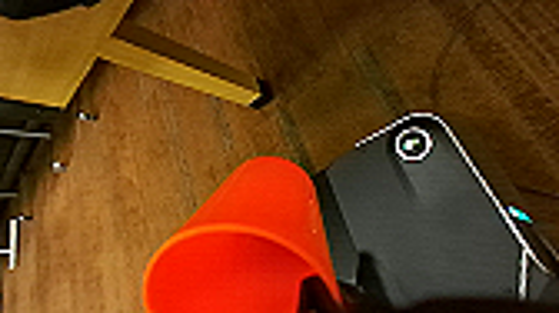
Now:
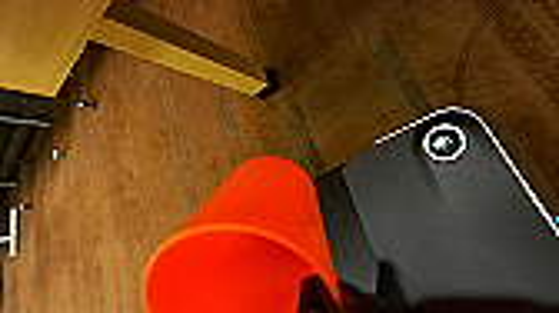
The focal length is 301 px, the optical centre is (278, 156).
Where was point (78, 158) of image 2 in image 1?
[78, 168]
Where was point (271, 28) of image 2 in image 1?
[263, 42]
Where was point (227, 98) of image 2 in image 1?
[224, 108]
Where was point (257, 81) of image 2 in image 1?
[250, 91]
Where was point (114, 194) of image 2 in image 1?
[115, 204]
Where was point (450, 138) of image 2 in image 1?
[417, 140]
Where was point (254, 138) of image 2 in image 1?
[249, 145]
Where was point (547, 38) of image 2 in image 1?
[510, 50]
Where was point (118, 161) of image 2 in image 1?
[118, 171]
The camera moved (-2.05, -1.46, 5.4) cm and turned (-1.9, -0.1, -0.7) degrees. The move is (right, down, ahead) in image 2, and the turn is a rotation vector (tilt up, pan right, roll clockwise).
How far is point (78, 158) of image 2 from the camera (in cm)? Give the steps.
Same point in image 1: (78, 168)
Lens distortion: small
With the camera's turn undone = (78, 168) rotated by (1.9, 0.1, 0.7) degrees = (79, 156)
Shift in y = 156 − 158 = -2 px, too small to triangulate
Depth ≈ 220.9 cm
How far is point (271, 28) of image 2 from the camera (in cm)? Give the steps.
Same point in image 1: (263, 42)
Lens distortion: small
With the camera's turn undone = (263, 42) rotated by (1.9, 0.1, 0.7) degrees = (265, 30)
Shift in x = 265 − 271 = -6 px, too small to triangulate
Depth ≈ 107.5 cm
